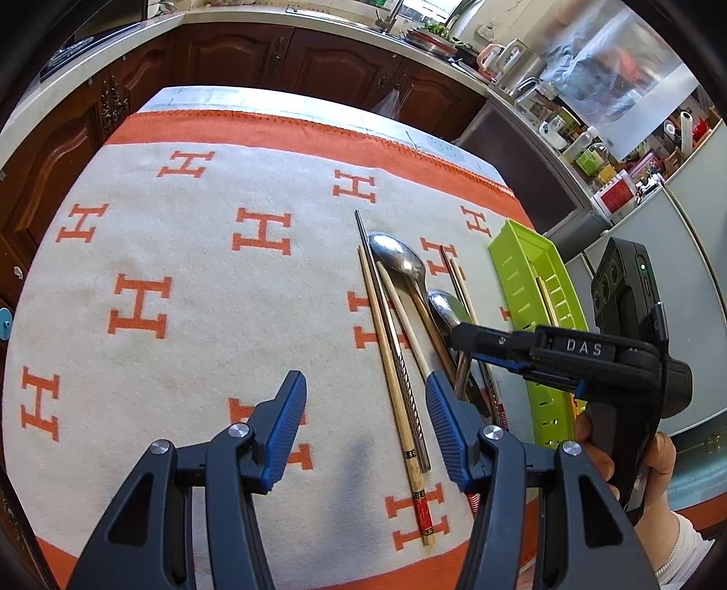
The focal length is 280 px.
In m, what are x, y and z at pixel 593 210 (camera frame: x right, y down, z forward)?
(0.598, -0.253, 0.505)

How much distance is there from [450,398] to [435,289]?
155 mm

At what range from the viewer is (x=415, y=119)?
0.873 m

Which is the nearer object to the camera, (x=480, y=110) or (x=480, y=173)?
(x=480, y=173)

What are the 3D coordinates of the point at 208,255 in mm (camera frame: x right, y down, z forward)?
(-109, -37, 174)

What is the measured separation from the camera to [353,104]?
0.775 meters

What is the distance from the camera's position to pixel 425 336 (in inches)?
8.56

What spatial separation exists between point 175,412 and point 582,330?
1.348 feet

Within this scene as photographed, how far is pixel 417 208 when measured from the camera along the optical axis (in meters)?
0.291

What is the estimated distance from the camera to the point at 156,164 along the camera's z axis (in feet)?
0.609

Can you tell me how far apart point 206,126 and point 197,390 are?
283 millimetres

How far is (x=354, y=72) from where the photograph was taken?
65.7 centimetres

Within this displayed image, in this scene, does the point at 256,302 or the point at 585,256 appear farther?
the point at 585,256

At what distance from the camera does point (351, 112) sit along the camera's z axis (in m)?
0.364

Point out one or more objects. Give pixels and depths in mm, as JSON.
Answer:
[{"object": "chopsticks", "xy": [391, 363], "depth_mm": 191}]

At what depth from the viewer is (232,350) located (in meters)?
0.156

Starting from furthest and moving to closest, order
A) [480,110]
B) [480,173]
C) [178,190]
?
[480,110]
[480,173]
[178,190]

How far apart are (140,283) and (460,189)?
39.3 centimetres
